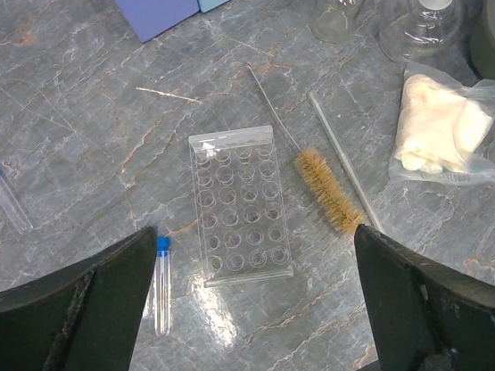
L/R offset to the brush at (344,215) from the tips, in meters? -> 0.078 m right
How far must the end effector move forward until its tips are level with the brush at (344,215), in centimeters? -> 10.2 cm
